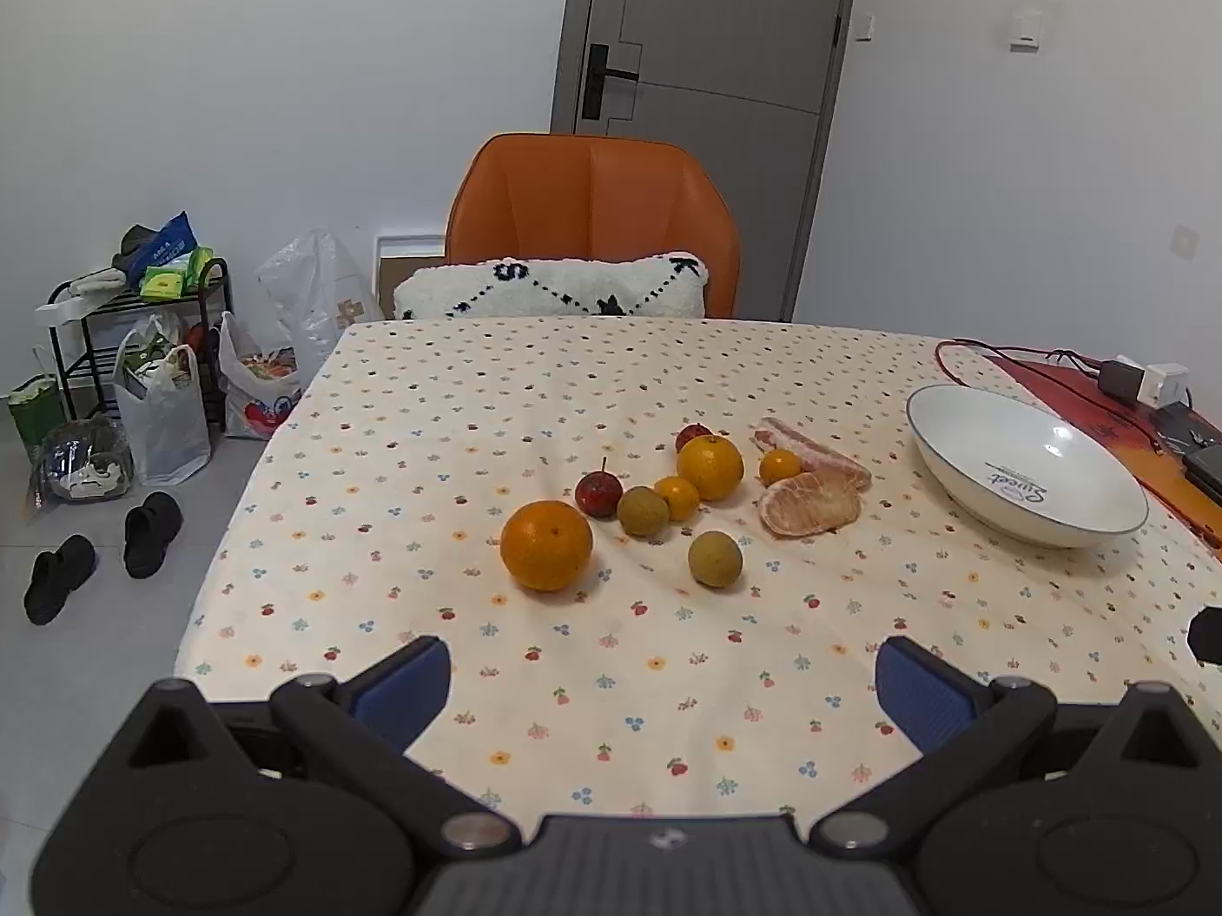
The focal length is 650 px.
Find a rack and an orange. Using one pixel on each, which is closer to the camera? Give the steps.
Rack: at (213, 286), depth ≈ 149.8 cm
Orange: at (545, 541), depth ≈ 28.6 cm
Comparison: 28.6 < 149.8
Answer: orange
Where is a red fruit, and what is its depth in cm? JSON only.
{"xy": [598, 490], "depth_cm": 35.1}
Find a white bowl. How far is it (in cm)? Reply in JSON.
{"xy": [1013, 463], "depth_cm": 48.1}
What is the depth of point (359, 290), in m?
1.64
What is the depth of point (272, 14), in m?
1.21
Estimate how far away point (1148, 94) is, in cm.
76.8
